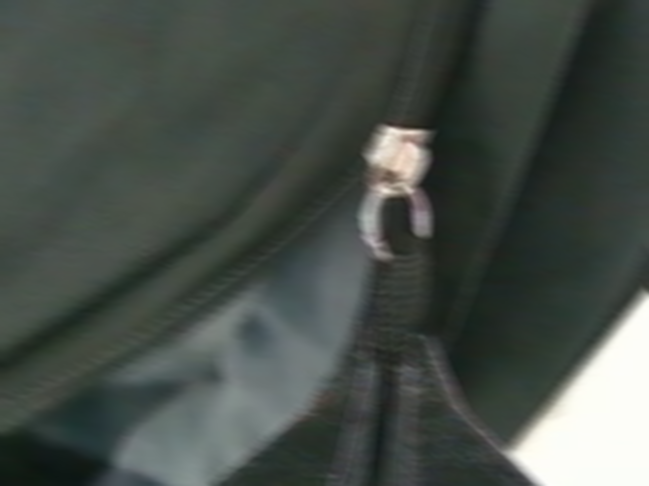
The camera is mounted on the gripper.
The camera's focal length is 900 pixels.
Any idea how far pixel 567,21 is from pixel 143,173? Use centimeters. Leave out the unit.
10.1

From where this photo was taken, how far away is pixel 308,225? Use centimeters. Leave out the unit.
20.3

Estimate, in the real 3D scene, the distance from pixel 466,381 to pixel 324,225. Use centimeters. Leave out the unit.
4.9

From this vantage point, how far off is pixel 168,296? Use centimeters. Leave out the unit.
21.2

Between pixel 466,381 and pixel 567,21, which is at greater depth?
pixel 466,381

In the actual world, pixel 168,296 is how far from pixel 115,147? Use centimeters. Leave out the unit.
3.6

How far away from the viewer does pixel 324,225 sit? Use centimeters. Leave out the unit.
20.2

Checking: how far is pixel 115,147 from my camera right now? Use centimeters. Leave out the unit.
21.3

